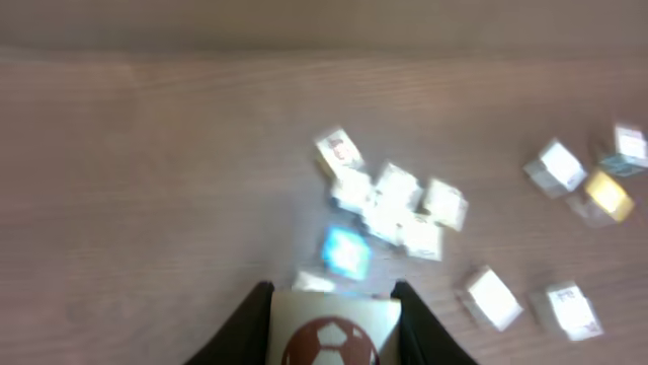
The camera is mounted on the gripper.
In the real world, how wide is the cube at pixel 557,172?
0.048 metres.
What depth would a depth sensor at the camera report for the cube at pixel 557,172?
0.311 metres.
